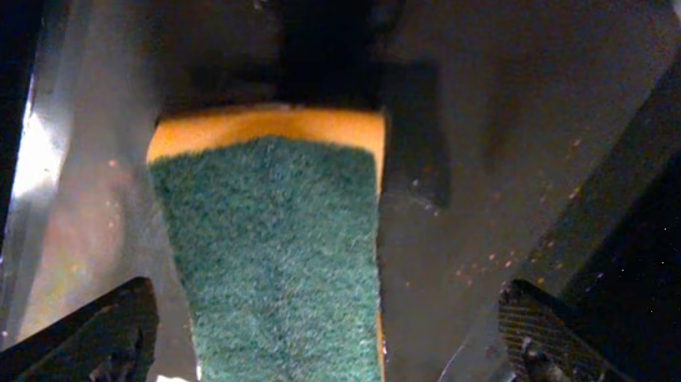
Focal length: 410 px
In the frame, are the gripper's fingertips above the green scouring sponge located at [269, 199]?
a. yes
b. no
b.
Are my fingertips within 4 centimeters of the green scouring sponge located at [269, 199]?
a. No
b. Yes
b.
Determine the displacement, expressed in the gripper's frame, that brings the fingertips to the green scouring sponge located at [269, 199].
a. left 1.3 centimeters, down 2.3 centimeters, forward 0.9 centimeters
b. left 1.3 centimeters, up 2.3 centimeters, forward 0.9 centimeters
b.
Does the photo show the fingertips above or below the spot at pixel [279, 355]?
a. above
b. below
a.
